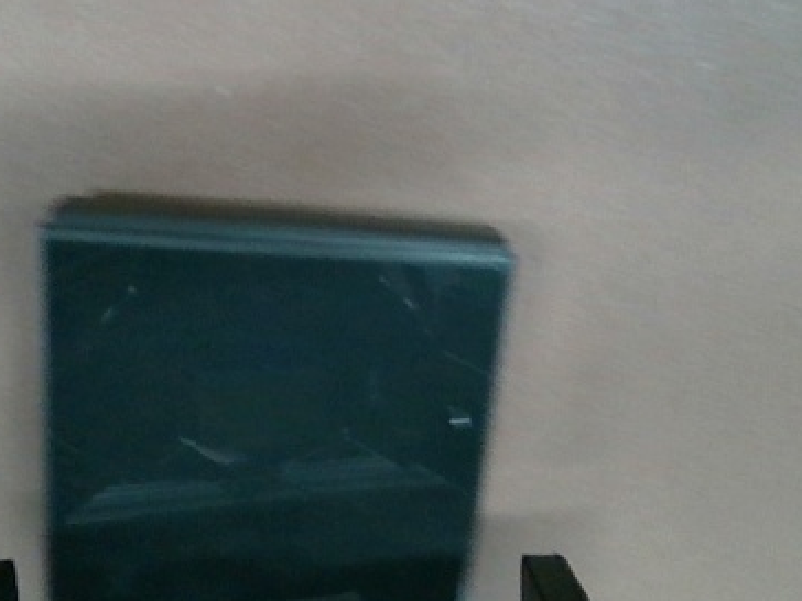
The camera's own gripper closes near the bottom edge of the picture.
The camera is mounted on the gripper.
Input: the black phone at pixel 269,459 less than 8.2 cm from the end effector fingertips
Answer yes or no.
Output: yes
